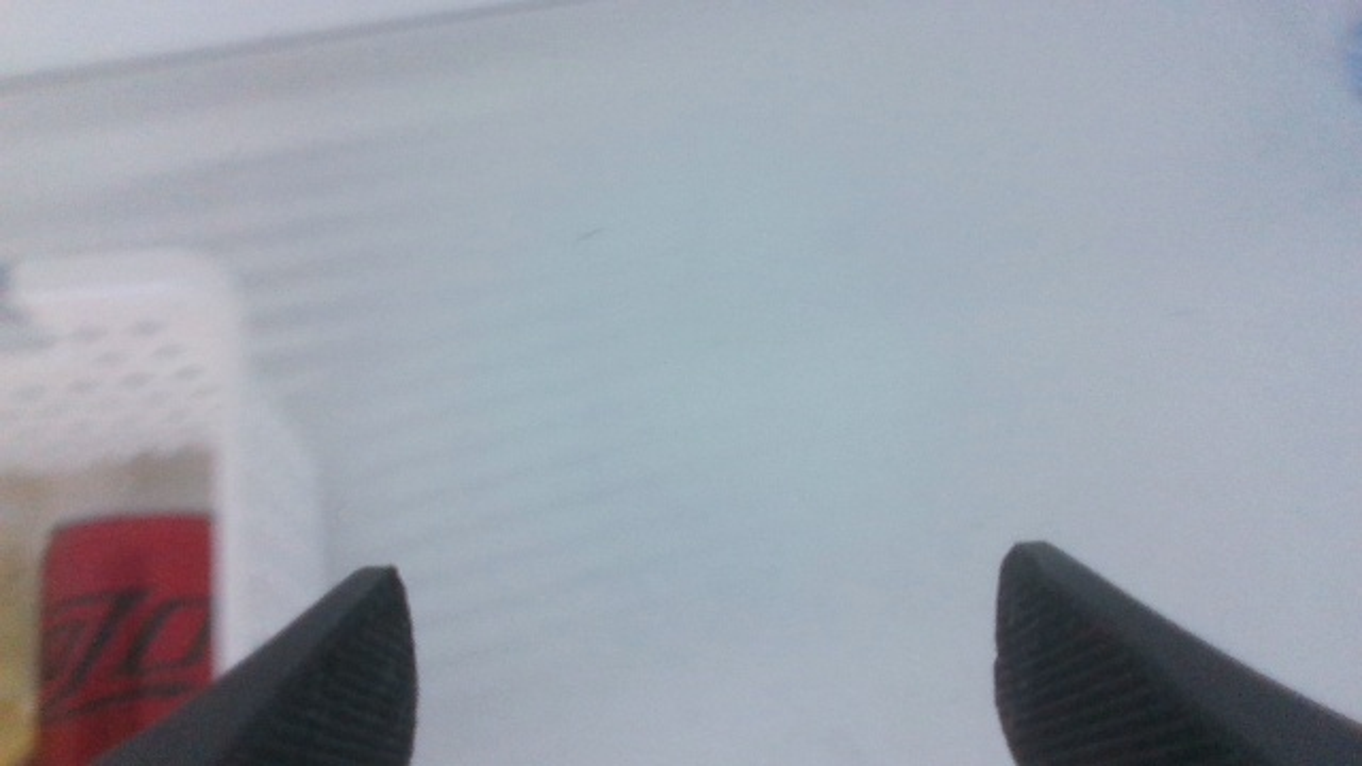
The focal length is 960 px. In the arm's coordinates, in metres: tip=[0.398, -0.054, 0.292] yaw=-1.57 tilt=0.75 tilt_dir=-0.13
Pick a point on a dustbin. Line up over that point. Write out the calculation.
Dustbin: at (128, 364)
Spot straight below the gripper: (616, 721)
Offset right in the picture ≈ -0.149 m
Offset up in the picture ≈ 0.098 m
Picture right, in the arm's axes = (cos(yaw), sin(yaw)) = (cos(-1.57), sin(-1.57)) = (0.001, -1.000)
Picture up, in the arm's axes = (-sin(yaw), cos(yaw)) = (1.000, 0.001)
Move = offset right × picture right + offset up × picture up = -0.149 × (0.001, -1.000) + 0.098 × (1.000, 0.001) = (0.098, 0.149) m
New position = tip + move = (0.398, -0.054) + (0.098, 0.149) = (0.496, 0.095) m
Distance to move = √(0.098² + 0.149²) = 0.178 m
Already lined up (within 0.02 m)? 0.178 ≥ 0.02, so no
